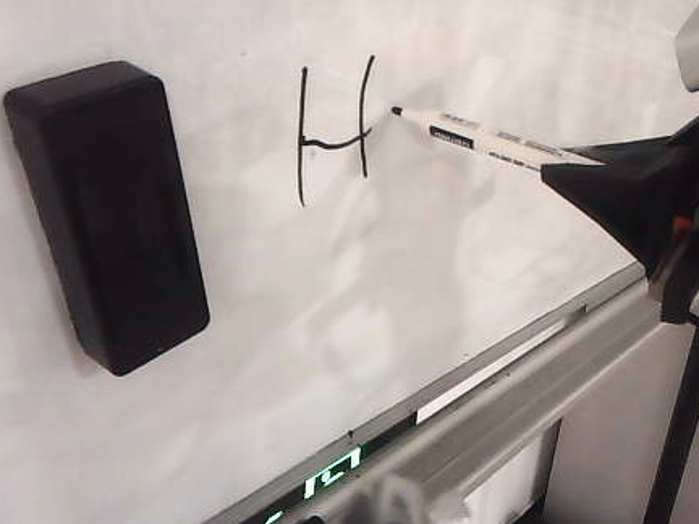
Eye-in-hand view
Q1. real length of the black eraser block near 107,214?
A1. 12.8 centimeters

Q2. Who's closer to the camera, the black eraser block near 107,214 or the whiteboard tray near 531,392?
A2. The black eraser block

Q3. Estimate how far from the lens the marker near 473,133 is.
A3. 40.9 centimeters

